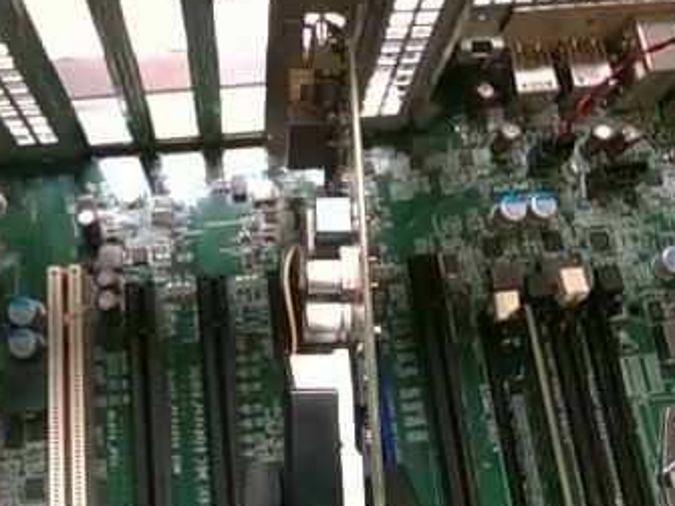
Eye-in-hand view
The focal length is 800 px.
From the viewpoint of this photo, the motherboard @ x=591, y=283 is 24.4 cm away.
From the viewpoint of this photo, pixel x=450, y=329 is 23.3 cm away.
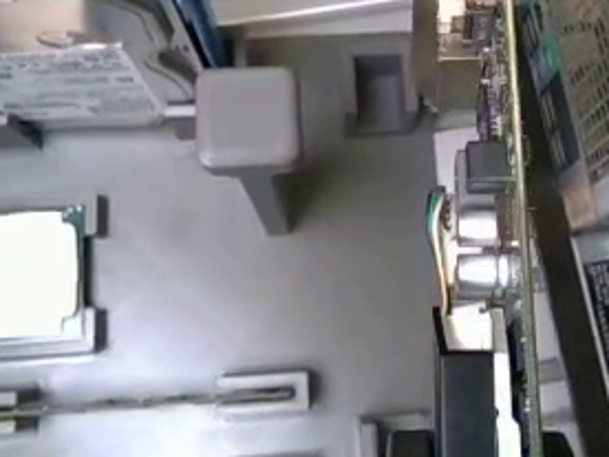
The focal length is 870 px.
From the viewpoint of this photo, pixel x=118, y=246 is 38.5 cm away.
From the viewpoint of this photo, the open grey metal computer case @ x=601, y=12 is 27.8 cm away.
